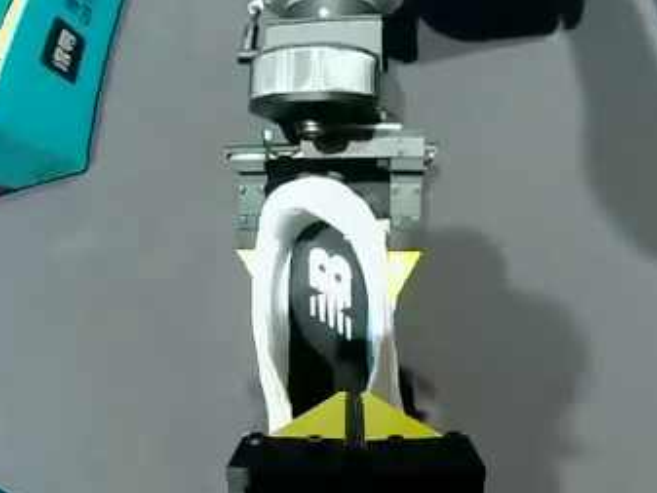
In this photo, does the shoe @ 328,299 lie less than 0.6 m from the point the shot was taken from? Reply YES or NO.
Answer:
YES.
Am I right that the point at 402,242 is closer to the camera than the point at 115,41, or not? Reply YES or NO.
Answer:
YES.
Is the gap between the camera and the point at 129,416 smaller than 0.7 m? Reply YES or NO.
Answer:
YES.
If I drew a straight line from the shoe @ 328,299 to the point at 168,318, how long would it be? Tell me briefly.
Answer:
Approximately 0.155 m.
